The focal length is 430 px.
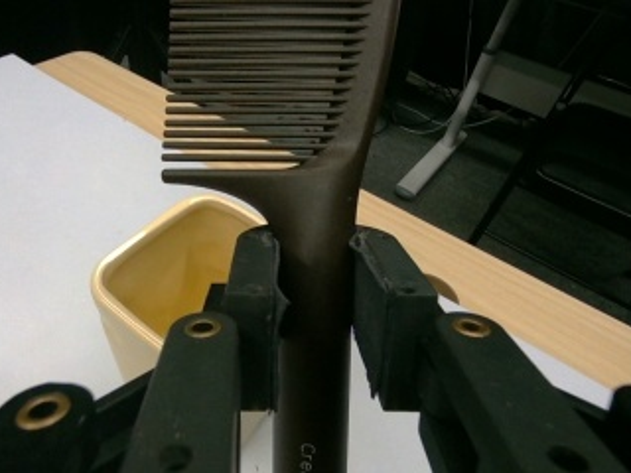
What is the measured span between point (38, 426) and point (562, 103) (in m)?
1.04

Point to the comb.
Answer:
[324,198]

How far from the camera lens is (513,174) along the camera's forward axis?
40.54 inches

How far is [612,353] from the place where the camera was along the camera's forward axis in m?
0.36

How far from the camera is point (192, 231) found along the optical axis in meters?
0.22

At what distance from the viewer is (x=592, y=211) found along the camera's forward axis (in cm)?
92.1

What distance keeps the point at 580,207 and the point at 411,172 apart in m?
0.60

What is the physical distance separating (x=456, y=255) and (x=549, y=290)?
0.270ft

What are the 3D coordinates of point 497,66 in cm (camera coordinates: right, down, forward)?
(56.4, -53.2, 138.1)

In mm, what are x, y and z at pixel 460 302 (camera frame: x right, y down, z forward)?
(119, 54, 365)

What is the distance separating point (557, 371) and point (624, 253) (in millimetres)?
1342

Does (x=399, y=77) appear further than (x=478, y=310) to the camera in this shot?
Yes

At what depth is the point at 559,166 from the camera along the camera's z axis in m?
0.92

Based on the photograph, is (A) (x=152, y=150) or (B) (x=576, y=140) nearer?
(A) (x=152, y=150)

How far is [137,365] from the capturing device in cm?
18.4

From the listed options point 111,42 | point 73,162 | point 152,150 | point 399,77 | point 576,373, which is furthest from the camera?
point 399,77

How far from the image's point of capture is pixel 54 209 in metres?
0.33

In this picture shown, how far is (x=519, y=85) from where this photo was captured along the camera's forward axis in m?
1.38

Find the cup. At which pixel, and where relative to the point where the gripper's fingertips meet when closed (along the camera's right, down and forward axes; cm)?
(164, 286), offset (-8.1, 2.1, 11.6)
